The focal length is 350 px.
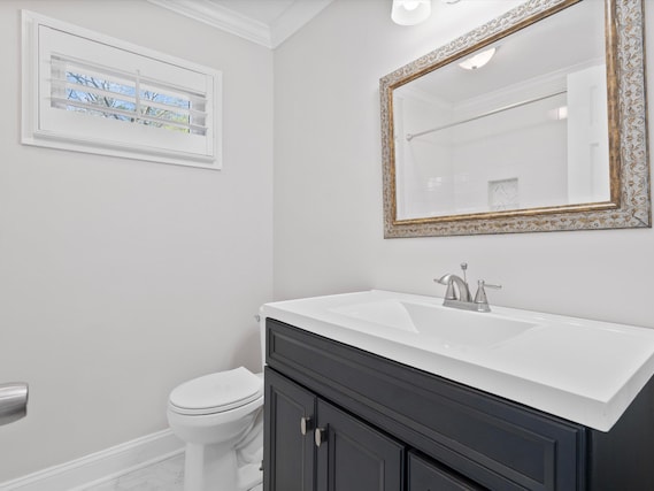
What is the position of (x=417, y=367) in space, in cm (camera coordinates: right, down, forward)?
(19, 26, 73)

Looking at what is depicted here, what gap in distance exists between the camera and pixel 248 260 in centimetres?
215

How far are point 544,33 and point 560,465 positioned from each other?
1.14 meters

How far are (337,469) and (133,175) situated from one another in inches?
63.7

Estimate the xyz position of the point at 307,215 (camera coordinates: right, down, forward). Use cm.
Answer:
(-11, -17, 198)

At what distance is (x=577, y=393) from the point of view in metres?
0.52

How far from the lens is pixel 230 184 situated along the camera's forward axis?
208cm

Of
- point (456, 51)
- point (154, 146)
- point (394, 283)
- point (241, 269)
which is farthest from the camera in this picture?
point (241, 269)

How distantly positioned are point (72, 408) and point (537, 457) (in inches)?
73.7

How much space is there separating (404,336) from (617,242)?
0.65 meters

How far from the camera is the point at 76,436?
62.7 inches

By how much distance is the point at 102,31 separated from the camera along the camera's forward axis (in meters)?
1.67

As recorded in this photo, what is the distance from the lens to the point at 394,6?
4.42 feet

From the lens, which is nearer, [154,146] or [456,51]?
[456,51]

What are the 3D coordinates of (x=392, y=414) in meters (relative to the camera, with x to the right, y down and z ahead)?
(0.15, 0.38, 0.78)

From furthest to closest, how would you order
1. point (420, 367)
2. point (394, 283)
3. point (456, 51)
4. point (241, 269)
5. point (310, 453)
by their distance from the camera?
point (241, 269)
point (394, 283)
point (456, 51)
point (310, 453)
point (420, 367)

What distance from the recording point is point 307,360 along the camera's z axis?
1.02 m

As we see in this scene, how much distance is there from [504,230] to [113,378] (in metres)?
1.86

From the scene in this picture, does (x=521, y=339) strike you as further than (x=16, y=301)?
No

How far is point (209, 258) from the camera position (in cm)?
200

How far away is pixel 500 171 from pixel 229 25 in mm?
1800

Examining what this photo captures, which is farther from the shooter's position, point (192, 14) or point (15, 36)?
point (192, 14)

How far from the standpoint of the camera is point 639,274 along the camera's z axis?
908mm
